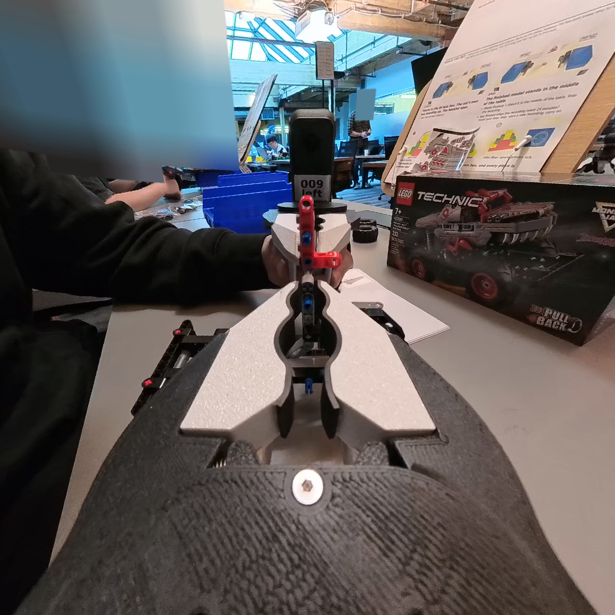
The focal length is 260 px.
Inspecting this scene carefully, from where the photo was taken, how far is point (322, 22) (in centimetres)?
423.8

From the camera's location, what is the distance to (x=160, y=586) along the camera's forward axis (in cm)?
3.8

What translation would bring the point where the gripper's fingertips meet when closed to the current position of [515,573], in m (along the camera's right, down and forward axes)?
(0.032, 0.056, -0.113)

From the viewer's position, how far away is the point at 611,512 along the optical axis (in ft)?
0.462

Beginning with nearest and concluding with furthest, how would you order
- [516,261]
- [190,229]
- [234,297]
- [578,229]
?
[578,229]
[516,261]
[234,297]
[190,229]

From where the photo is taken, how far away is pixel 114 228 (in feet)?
1.134

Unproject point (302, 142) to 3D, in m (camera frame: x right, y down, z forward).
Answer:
(-0.005, -0.159, 0.249)

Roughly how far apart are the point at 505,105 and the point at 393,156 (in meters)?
0.210

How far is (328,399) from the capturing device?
0.073 metres

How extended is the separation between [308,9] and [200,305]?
6083 mm

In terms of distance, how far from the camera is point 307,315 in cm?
15.2

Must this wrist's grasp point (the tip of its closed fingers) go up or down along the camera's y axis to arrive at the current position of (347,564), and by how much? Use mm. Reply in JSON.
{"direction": "down", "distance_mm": 55}

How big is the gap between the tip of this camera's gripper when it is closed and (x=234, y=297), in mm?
251

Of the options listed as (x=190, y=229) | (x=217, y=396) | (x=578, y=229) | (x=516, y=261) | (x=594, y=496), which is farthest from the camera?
(x=190, y=229)

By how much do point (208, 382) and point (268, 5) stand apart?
21.234 feet

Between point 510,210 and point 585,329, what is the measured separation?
0.440 feet

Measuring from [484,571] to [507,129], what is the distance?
1.769 ft

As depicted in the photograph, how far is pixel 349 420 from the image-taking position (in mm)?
68

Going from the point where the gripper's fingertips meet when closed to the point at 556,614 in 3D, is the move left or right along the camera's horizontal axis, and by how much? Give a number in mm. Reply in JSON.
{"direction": "right", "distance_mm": 36}

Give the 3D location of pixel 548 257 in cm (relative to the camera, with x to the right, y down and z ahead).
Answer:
(23.5, -4.9, 25.1)

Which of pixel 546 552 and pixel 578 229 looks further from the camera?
pixel 578 229

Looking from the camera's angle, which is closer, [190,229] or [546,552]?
[546,552]

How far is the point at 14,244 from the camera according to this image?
301mm

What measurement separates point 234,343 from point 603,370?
316 millimetres

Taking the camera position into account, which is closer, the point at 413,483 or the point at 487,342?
the point at 413,483

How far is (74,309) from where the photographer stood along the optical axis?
17.83 inches

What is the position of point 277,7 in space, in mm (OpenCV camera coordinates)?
(-498, -4940, 4245)
